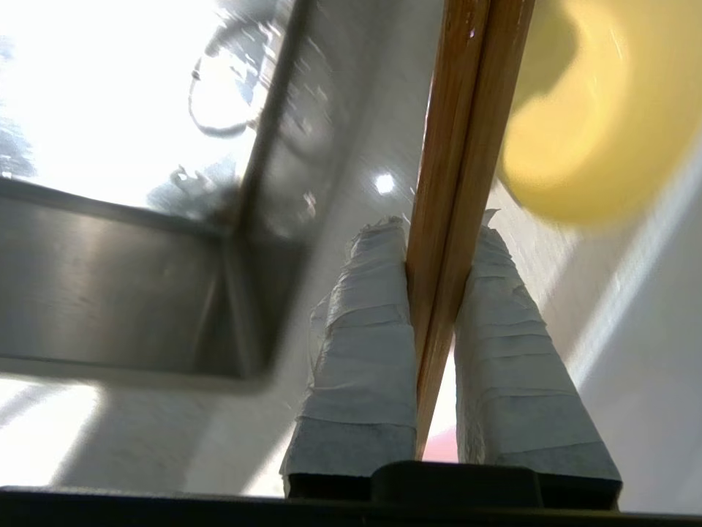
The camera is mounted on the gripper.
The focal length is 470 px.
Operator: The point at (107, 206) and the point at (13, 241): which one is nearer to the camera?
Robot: point at (13, 241)
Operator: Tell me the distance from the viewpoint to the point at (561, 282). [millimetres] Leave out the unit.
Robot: 300
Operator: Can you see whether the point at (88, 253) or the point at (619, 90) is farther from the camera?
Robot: point at (88, 253)
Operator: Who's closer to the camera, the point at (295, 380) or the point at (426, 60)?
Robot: point at (426, 60)
